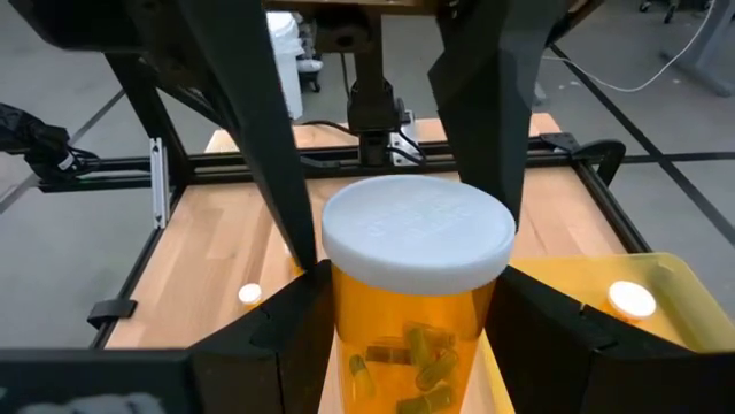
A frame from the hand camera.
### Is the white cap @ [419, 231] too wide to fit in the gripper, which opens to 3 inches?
No

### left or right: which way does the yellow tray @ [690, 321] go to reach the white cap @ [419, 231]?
Left

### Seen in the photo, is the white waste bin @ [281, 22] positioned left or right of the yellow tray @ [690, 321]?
Left

